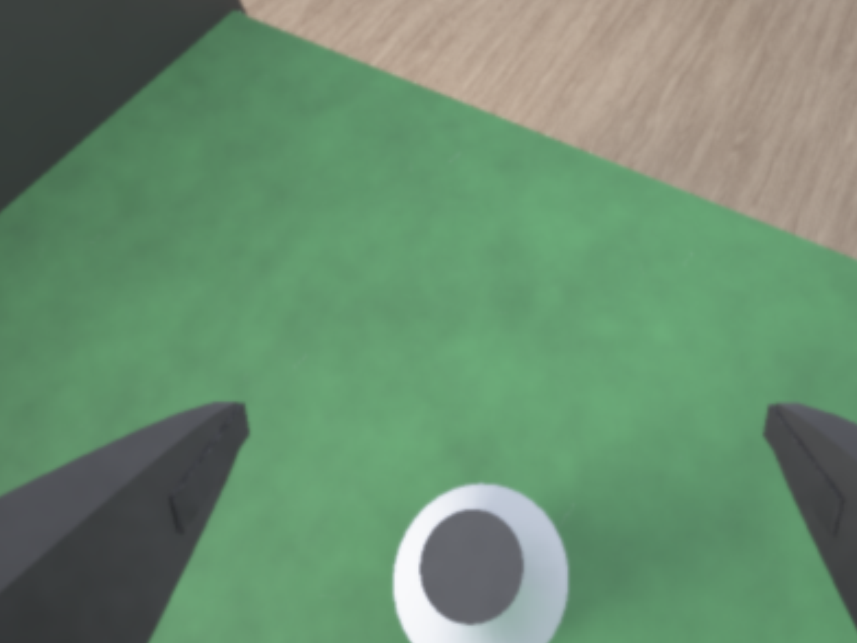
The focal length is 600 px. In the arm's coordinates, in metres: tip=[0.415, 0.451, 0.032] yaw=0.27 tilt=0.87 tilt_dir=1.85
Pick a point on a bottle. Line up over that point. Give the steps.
Bottle: pixel (481, 580)
Spot straight below the gripper: (512, 516)
Error right in the image ≈ -0.009 m
Error up in the image ≈ -0.021 m
Image right, in the arm's axes = (cos(yaw), sin(yaw)) = (cos(0.27), sin(0.27)) = (0.964, 0.267)
Image up, in the arm's axes = (-sin(yaw), cos(yaw)) = (-0.267, 0.964)
Move = error right × image right + error up × image up = -0.009 × (0.964, 0.267) + (-0.021) × (-0.267, 0.964) = (-0.003, -0.023) m
Target = tip + move = (0.415, 0.451) + (-0.003, -0.023) = (0.412, 0.428) m
Distance to move = √((-0.003)² + (-0.023)²) = 0.023 m
Lined up to begin with (within 0.02 m)? 0.023 ≥ 0.02, so no
